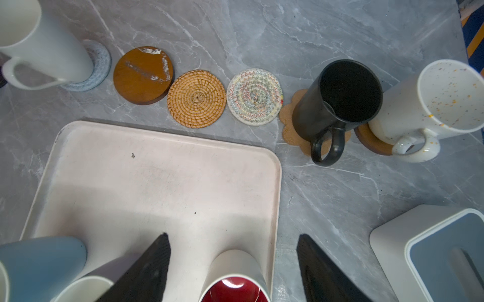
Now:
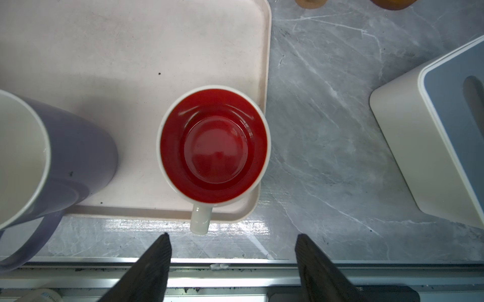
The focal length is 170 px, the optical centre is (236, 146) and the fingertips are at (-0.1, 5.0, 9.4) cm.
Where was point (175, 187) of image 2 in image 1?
out of view
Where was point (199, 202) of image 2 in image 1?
out of view
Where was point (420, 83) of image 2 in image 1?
[407, 255]
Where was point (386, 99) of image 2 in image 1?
[382, 248]
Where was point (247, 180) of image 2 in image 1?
out of view
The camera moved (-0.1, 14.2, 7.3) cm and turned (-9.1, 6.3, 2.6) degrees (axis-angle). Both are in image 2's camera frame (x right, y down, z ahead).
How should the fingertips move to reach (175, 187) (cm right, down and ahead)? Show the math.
In image 1: out of view, so can't triangulate
Estimated depth ≈ 12.1 cm
Right of the camera = (x - centre x) · depth / focal length = (175 - 236) · 12.1 / 170 = -4.3 cm
Down from the camera = (y - centre y) · depth / focal length = (187 - 146) · 12.1 / 170 = 2.9 cm
Offset = (right, down, depth) - fingertips = (-4.3, 2.9, 12.1) - (-0.1, 5.0, 9.4) = (-4.2, -2.1, 2.7) cm
Between the fingers? no
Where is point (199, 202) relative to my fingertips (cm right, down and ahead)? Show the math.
In image 1: out of view, so can't triangulate
Estimated depth ≈ 12.1 cm
Right of the camera ≈ -2.6 cm
Down from the camera ≈ 3.8 cm
Offset = (right, down, depth) - fingertips = (-2.6, 3.8, 12.1) - (-0.1, 5.0, 9.4) = (-2.5, -1.2, 2.7) cm
Between the fingers? no
